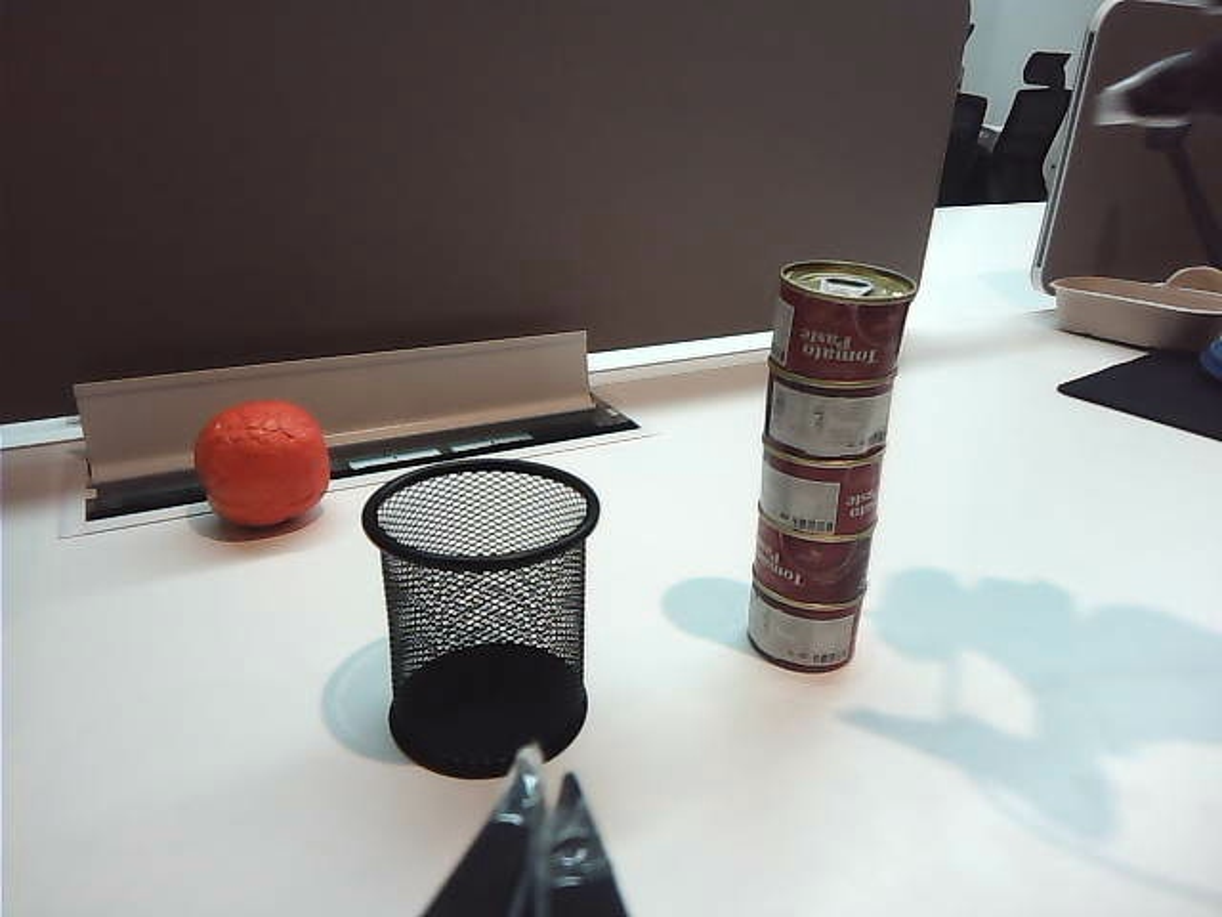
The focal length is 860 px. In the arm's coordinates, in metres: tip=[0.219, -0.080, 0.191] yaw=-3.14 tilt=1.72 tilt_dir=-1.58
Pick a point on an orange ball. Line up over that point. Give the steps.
Orange ball: pixel (262, 463)
Spot straight below the gripper: below the picture
Offset right in the picture: about -0.197 m
Offset up in the picture: about 0.374 m
Picture right, in the arm's axes = (cos(yaw), sin(yaw)) = (cos(-3.14), sin(-3.14)) = (-1.000, -0.002)
Picture up, in the arm's axes = (-sin(yaw), cos(yaw)) = (0.002, -1.000)
Move = offset right * picture right + offset up * picture up = -0.197 * (-1.000, -0.002) + 0.374 * (0.002, -1.000) = (0.198, -0.374) m
Goal = tip + move = (0.219, -0.080) + (0.198, -0.374) = (0.417, -0.454) m
Distance to move = sqrt(0.198^2 + (-0.374)^2) = 0.423 m
Lined up to begin with (within 0.02 m)? 0.423 >= 0.02, so no
